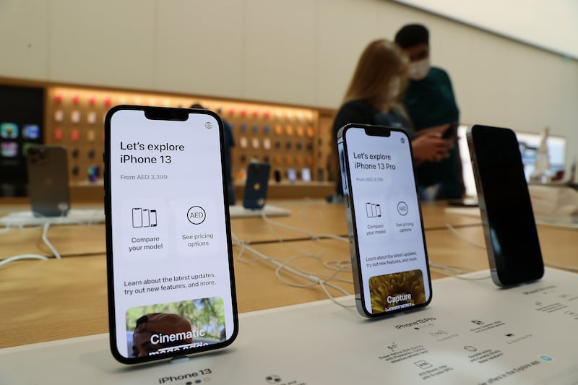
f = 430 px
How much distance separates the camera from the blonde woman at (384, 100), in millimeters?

1692 mm.

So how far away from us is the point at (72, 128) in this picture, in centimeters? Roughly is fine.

266 cm.

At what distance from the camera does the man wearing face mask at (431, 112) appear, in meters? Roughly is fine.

2.13 m.

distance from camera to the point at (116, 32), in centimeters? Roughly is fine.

250 cm.

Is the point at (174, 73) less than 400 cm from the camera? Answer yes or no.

Yes.

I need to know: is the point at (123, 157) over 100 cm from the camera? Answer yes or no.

No.

